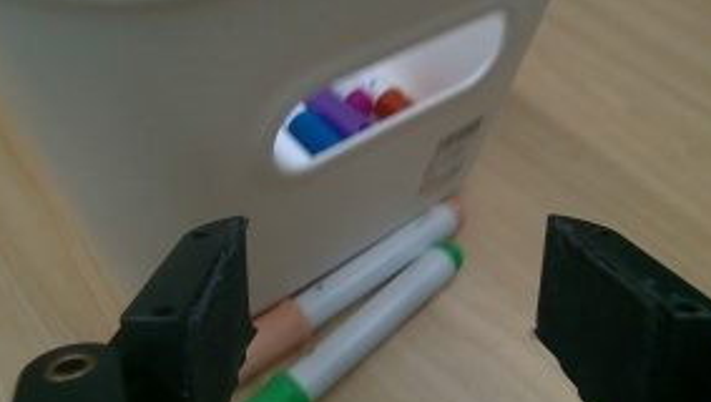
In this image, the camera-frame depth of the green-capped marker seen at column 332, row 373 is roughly 18.8 cm.
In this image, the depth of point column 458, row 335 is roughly 21.5 cm.
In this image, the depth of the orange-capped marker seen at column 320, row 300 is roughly 20.2 cm.
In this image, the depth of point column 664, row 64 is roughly 34.5 cm.
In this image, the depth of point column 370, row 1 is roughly 11.5 cm.
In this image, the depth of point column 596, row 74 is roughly 33.1 cm.
